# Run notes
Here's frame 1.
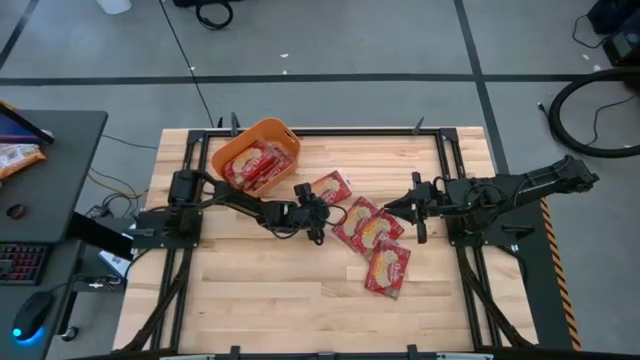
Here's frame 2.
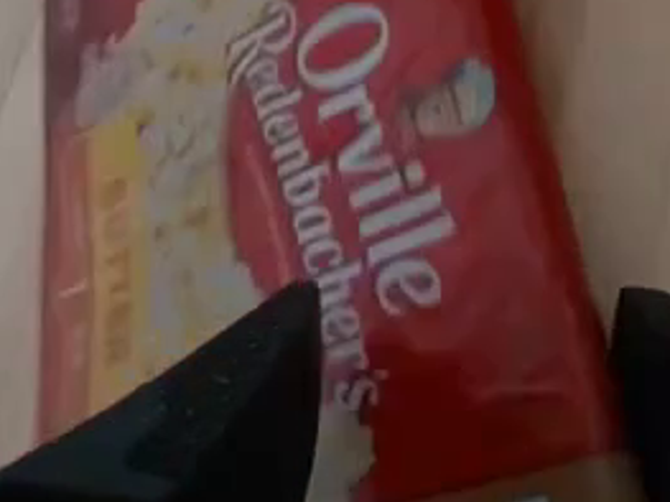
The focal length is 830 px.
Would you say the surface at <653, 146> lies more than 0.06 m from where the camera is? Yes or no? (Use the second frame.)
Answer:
Yes.
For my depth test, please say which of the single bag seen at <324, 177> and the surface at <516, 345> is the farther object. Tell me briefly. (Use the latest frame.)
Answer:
The single bag seen at <324, 177> is further away.
